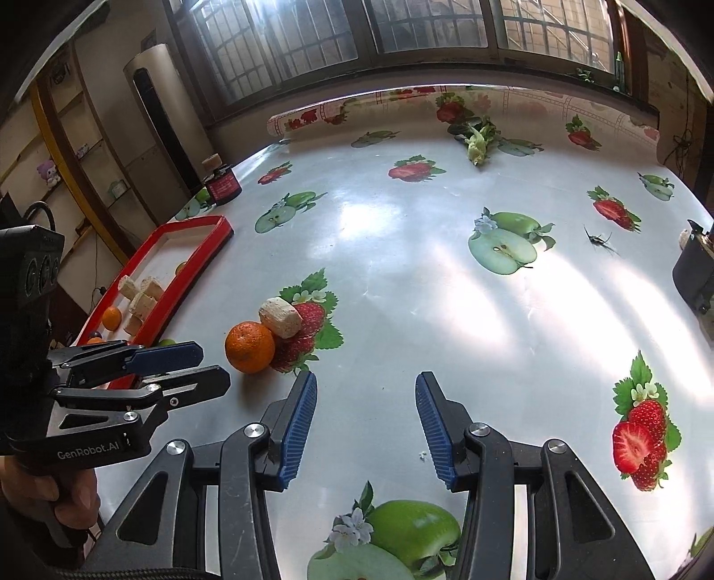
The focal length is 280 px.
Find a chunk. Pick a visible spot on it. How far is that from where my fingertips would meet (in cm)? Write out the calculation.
Where the fingertips would meet: at (366, 382), depth ≈ 12.9 cm
Chunk: at (280, 316), depth ≈ 18.7 cm
Forward = object depth - fingertip depth = 18.7 - 12.9 = 5.8 cm
Right of the fingertips ≈ -5.9 cm
Down from the fingertips ≈ -3.0 cm
Distance = √(forward² + right² + down²) = √(5.8² + (-5.9)² + (-3.0)²) = 8.8 cm
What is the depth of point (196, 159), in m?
1.492
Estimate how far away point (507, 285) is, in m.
0.185
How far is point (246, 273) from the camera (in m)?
0.268
